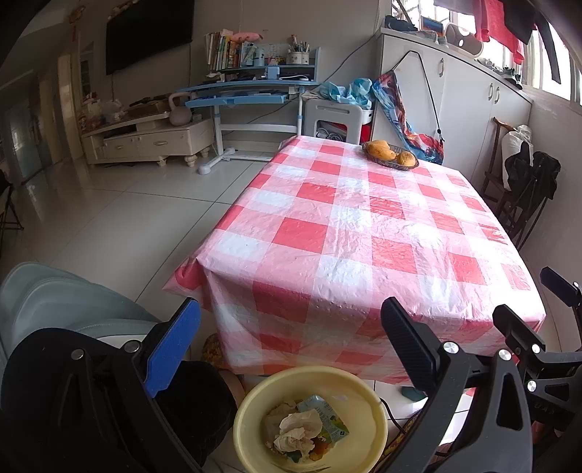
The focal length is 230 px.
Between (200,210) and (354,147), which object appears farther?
(200,210)

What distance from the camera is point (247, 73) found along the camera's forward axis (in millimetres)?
1238

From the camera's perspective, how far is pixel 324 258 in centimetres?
23.4

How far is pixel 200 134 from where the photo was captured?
1.372 meters

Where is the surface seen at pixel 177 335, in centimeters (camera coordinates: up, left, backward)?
(-4.2, 4.8, -8.0)

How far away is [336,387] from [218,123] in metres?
1.594

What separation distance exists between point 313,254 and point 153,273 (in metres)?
0.738

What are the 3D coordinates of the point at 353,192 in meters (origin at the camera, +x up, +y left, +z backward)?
(0.072, -0.102, -0.352)

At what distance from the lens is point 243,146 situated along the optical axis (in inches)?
65.17

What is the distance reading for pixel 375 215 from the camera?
0.306 metres

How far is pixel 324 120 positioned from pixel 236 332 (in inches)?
48.83

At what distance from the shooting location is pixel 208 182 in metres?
1.275

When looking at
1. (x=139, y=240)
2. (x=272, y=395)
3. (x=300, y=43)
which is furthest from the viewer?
(x=300, y=43)

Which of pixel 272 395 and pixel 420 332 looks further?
pixel 272 395

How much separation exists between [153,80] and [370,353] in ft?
7.551

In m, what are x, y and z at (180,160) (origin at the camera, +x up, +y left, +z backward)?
(0.602, 0.873, -1.555)

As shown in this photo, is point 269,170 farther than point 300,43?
No

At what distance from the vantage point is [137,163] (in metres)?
1.592

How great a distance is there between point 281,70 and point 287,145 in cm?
108.8

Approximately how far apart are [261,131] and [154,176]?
858 millimetres

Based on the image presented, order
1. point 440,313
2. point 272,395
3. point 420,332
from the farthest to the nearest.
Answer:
1. point 272,395
2. point 440,313
3. point 420,332

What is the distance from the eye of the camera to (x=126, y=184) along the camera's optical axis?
1291mm

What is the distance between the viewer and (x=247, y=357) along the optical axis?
0.318m
